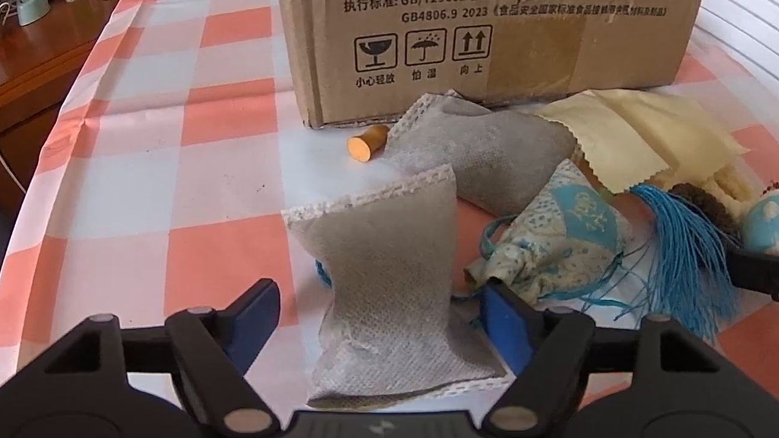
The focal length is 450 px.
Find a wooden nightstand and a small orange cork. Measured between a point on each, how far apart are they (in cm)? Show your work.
Wooden nightstand: pixel (23, 77), depth ≈ 38.6 cm
Small orange cork: pixel (365, 144), depth ≈ 20.5 cm
Difference in the image plane ≈ 41.3 cm
Depth difference = 38.6 − 20.5 = 18.1 cm
Distance = √(difference in the image plane² + depth difference²) = √(41.3² + 18.1²) = 45.1 cm
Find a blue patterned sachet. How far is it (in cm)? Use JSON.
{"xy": [562, 241], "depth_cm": 14.6}
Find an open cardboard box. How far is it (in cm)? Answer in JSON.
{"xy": [484, 41], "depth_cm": 20.4}
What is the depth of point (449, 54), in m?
0.206
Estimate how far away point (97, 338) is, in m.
0.079
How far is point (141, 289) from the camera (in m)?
0.161
